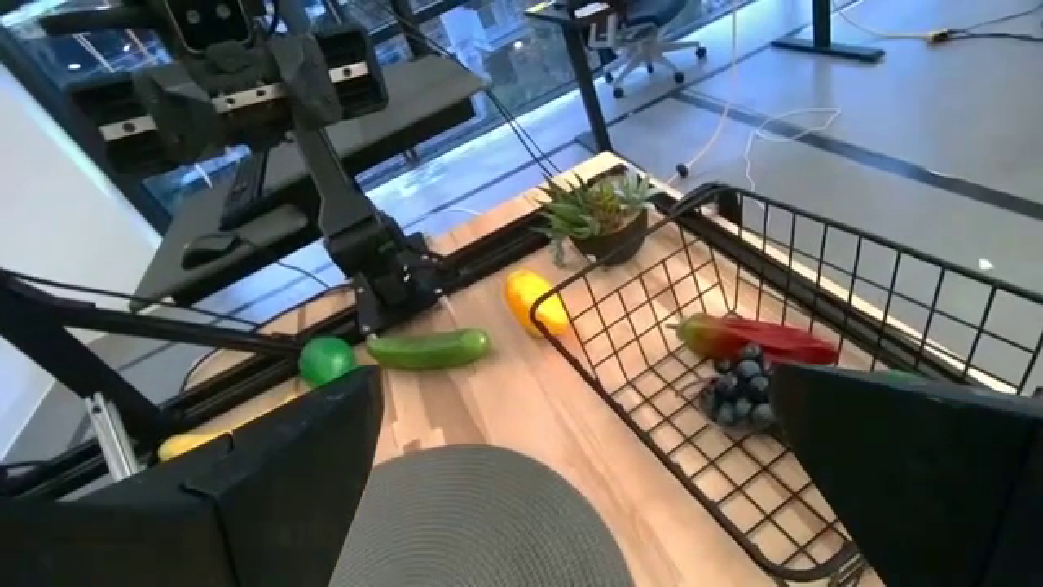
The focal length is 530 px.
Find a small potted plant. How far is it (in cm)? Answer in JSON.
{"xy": [595, 211], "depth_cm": 60.0}
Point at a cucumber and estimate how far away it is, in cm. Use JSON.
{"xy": [444, 349], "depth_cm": 60.0}
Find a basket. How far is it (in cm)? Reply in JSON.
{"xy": [743, 258], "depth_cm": 56.2}
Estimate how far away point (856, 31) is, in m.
3.090
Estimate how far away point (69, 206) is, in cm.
287.6
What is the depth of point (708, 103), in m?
3.020
